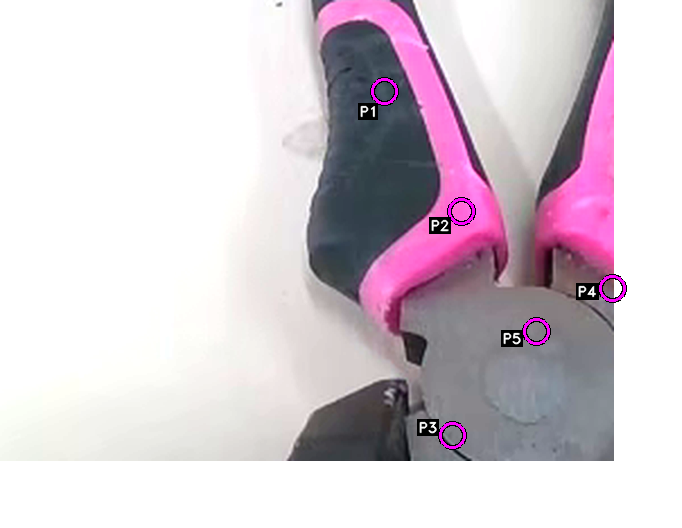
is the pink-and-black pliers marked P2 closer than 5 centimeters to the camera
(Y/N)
N
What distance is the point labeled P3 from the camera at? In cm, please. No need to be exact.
8 centimeters
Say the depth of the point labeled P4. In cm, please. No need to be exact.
10 centimeters
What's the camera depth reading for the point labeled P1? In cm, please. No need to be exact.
11 centimeters
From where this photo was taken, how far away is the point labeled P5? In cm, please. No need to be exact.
9 centimeters
